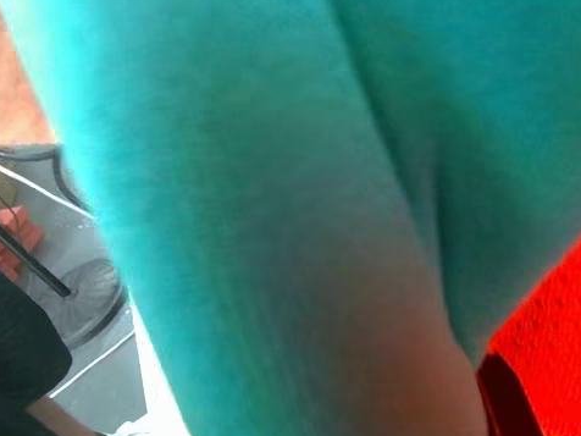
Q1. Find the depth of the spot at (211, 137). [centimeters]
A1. 5.1 centimeters

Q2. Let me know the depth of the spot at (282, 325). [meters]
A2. 0.052 meters

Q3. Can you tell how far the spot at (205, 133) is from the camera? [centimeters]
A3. 5.1 centimeters

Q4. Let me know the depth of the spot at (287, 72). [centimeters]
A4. 5.3 centimeters

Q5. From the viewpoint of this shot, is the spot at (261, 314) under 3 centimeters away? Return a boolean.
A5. false

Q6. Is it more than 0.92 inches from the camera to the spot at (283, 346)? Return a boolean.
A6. true

